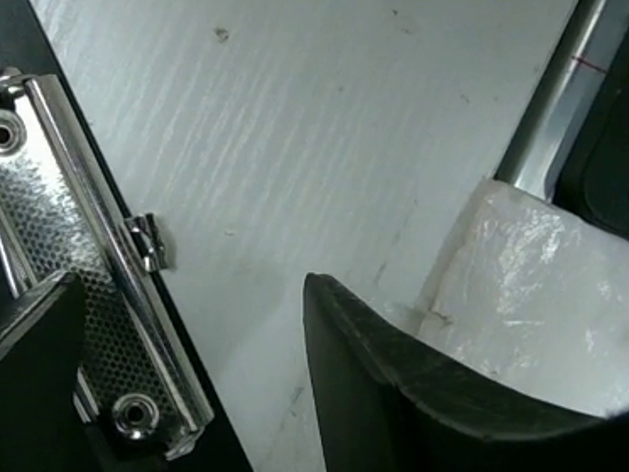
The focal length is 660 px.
The off-center distance of the metal clip @ (48,205) from the gripper centerline is three centimetres left.
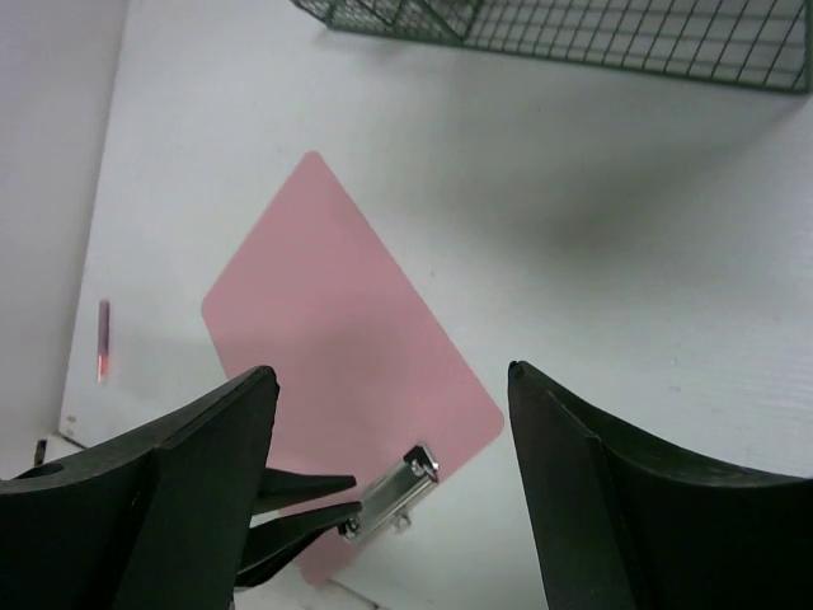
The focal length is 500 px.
The off-center distance of the clipboard @ (335,338) from the gripper centerline is five centimetres left.
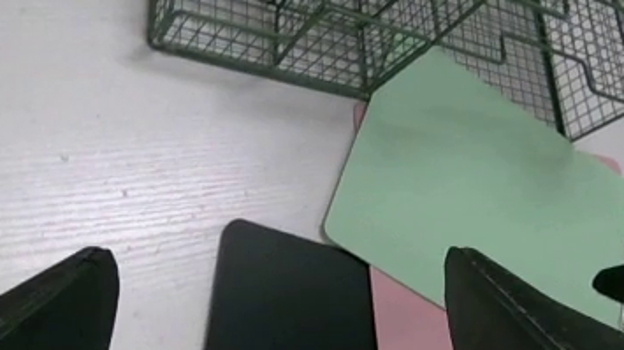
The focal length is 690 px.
The off-center distance of the light green clipboard @ (477,185) from the gripper centerline is fifteen centimetres right.
